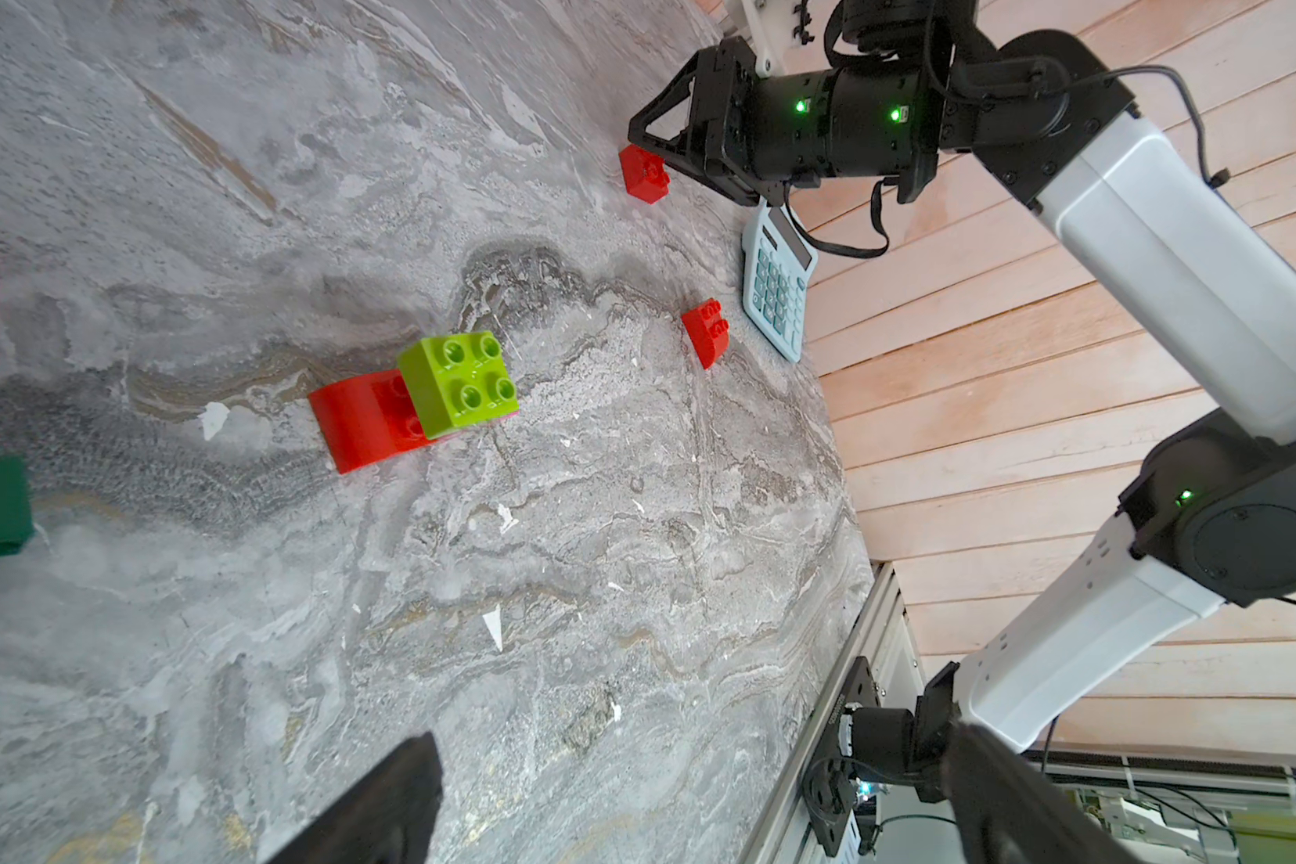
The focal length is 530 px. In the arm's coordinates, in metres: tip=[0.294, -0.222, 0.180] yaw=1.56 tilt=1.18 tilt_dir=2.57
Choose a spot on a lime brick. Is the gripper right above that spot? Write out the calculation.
Lime brick: at (459, 384)
Where the gripper would land: (325, 735)
Gap right in the picture ~ -0.006 m (measured parallel to the ground, though from here the point appears right of the landing spot)
Gap up in the picture ~ 0.108 m
Picture right, in the arm's axes = (cos(yaw), sin(yaw)) = (cos(1.56), sin(1.56)) = (0.011, 1.000)
Picture up, in the arm's axes = (-sin(yaw), cos(yaw)) = (-1.000, 0.011)
Move = gap right * picture right + gap up * picture up = -0.006 * (0.011, 1.000) + 0.108 * (-1.000, 0.011) = (-0.108, -0.005) m
New position = tip + move = (0.294, -0.222) + (-0.108, -0.005) = (0.186, -0.227) m
Length of the move = sqrt((-0.108)**2 + (-0.005)**2) = 0.108 m
Lined up (within 0.02 m)? 0.108 >= 0.02, so no
